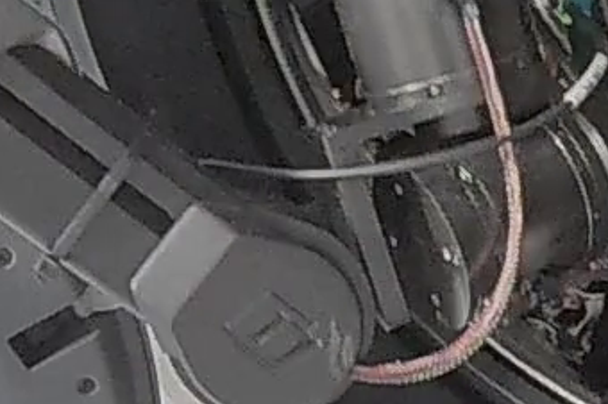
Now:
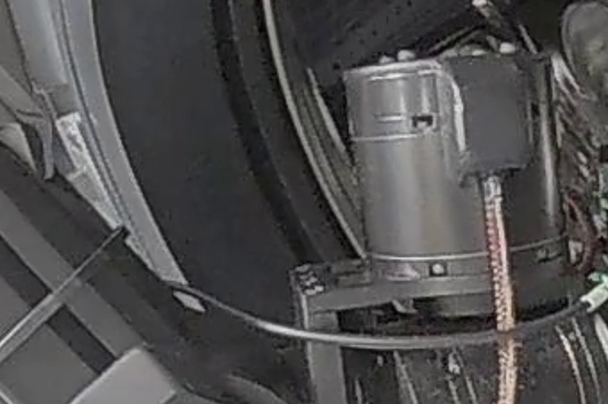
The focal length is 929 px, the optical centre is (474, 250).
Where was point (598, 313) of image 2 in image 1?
moved
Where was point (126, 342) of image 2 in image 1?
moved
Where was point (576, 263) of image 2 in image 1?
moved
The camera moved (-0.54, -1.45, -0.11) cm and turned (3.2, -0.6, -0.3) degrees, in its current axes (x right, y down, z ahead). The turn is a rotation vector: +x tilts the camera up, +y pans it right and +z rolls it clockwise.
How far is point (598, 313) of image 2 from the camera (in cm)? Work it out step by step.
In image 1: it moved, so can't triangulate
Depth ≈ 24.7 cm
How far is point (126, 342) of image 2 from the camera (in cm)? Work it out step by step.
In image 1: it moved, so can't triangulate
Depth ≈ 23.0 cm
